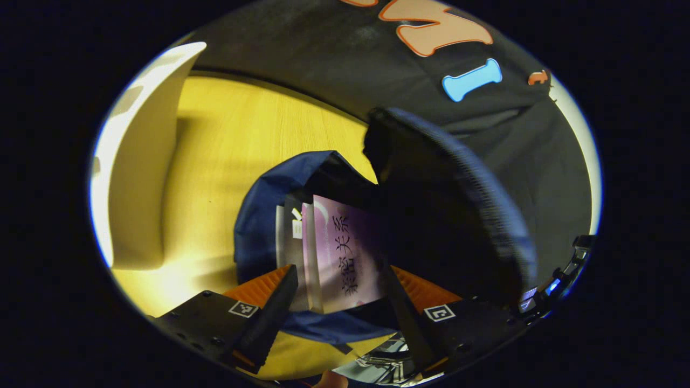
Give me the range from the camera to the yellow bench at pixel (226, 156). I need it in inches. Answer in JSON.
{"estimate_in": 8.8}
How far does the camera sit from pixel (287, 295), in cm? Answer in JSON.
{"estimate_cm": 10.8}
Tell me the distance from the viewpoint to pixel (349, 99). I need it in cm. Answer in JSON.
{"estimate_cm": 40.7}
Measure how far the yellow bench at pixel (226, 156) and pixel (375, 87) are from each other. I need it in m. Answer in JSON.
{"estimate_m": 0.391}
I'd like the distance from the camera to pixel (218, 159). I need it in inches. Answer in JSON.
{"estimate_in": 8.3}
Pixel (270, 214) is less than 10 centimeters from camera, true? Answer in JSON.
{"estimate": false}
